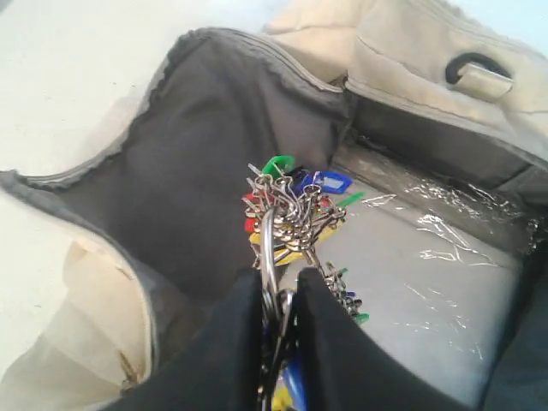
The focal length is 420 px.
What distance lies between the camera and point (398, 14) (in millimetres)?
318

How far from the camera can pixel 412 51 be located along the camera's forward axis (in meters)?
0.307

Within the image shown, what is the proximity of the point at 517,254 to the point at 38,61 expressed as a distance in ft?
1.852

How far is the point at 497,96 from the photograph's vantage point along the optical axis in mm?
306

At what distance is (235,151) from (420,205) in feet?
0.592

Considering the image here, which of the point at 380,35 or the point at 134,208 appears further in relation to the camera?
the point at 134,208

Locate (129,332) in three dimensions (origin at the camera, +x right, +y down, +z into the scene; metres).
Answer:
(-0.100, 0.102, 0.296)

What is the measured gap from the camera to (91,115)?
491 millimetres

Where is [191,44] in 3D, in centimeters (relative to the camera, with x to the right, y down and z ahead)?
(-8.1, -14.0, 41.9)

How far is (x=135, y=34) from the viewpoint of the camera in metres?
0.537

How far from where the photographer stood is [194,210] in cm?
37.4

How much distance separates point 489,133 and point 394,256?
0.149 meters

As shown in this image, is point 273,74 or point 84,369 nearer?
point 84,369

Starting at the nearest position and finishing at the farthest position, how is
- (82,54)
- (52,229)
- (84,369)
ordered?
(84,369) → (52,229) → (82,54)

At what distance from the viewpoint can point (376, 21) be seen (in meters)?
0.317

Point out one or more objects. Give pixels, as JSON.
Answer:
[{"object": "key tags", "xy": [295, 214]}]

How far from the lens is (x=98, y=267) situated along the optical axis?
1.110 ft

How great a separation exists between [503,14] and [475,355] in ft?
1.330
